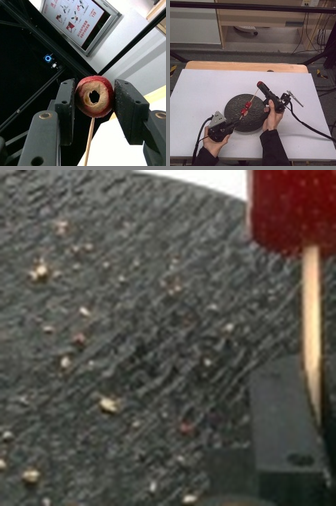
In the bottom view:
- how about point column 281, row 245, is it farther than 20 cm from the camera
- No.
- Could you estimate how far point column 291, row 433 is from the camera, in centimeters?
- 8.5 cm.
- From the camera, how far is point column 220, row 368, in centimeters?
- 21.9 cm.
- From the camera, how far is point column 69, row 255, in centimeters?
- 25.0 cm.
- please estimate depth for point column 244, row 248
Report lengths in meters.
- 0.262 m.
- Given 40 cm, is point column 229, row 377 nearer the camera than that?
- Yes.
